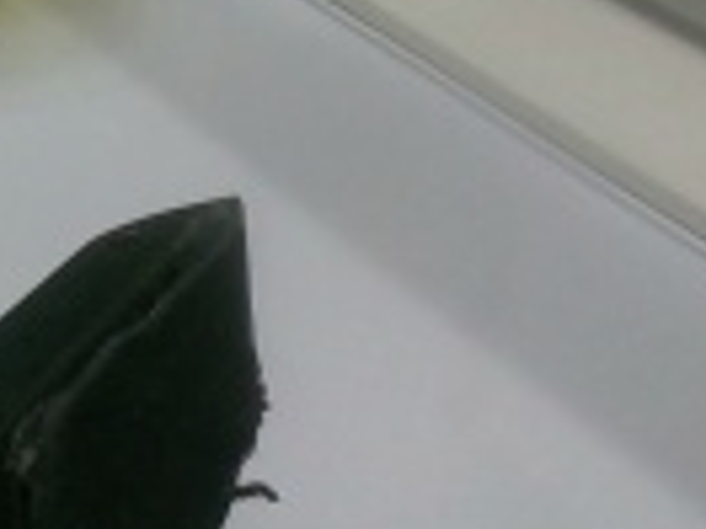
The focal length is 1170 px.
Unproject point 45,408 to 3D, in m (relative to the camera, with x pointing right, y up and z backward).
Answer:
(-0.017, -0.008, -0.071)

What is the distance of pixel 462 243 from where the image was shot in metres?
0.34

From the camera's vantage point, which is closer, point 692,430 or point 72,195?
point 692,430

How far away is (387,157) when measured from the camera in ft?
1.20

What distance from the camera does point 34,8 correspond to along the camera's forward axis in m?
0.41

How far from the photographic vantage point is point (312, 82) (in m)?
0.40

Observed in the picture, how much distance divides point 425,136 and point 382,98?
0.94 inches

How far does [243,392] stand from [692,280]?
10.06 inches

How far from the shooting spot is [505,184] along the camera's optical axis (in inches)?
14.17

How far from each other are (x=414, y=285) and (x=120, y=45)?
0.474ft

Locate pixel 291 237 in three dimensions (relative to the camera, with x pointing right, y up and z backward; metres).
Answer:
(-0.015, 0.008, -0.333)

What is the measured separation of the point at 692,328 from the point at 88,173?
176 millimetres

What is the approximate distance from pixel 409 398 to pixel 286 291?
4.8 centimetres

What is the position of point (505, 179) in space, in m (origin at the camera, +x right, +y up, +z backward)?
(0.048, 0.027, -0.362)

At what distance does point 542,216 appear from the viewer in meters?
0.35

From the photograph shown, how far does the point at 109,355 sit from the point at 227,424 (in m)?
0.02

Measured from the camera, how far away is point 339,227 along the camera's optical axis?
33.8 cm

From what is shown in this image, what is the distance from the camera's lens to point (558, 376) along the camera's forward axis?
29.7 centimetres

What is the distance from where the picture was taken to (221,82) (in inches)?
15.34
